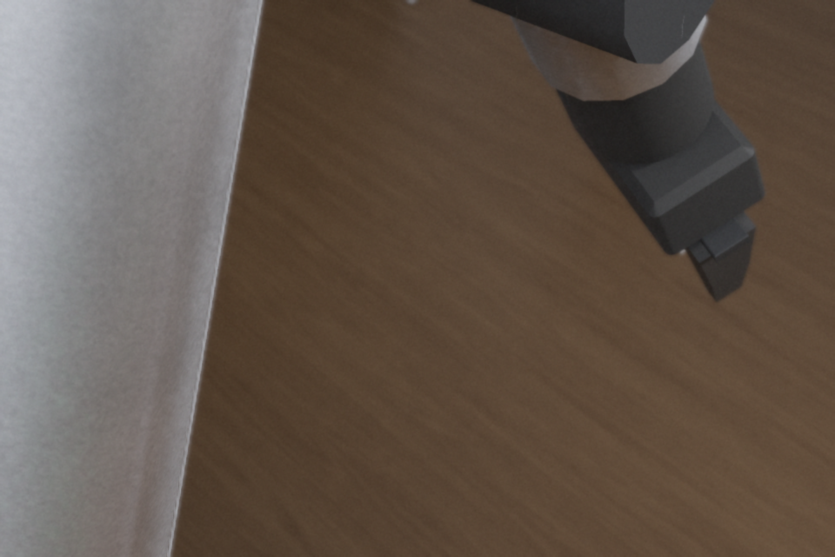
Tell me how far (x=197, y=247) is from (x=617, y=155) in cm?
27.6

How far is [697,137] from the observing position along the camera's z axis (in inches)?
18.67

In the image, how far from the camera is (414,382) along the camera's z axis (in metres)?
1.871

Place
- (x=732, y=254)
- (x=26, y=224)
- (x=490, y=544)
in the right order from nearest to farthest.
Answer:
(x=26, y=224) < (x=732, y=254) < (x=490, y=544)

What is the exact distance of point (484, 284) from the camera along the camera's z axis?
204.4 cm

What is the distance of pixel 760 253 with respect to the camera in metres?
2.124

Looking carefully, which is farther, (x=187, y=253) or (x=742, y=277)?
(x=742, y=277)

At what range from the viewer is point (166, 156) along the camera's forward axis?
21.1cm

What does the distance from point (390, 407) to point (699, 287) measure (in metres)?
0.557

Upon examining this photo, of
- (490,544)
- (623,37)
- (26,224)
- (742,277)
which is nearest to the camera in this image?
(26,224)

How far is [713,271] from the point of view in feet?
1.742

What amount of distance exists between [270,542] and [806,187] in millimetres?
1176

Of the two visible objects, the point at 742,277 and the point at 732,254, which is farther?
the point at 742,277

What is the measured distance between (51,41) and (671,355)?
179.5 cm

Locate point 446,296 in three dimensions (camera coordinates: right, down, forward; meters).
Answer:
(0.045, 0.028, 2.019)

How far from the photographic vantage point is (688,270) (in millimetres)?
2086

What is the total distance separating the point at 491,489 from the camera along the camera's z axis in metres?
1.722

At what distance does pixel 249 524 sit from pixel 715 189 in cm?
127.9

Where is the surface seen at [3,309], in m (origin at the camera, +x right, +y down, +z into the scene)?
(-0.068, 0.005, 0.213)

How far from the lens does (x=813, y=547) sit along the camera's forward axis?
166.3 centimetres

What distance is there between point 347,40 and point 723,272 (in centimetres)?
214.3

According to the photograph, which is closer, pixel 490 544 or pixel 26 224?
pixel 26 224

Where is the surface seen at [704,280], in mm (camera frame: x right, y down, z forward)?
(126, 1, 571)
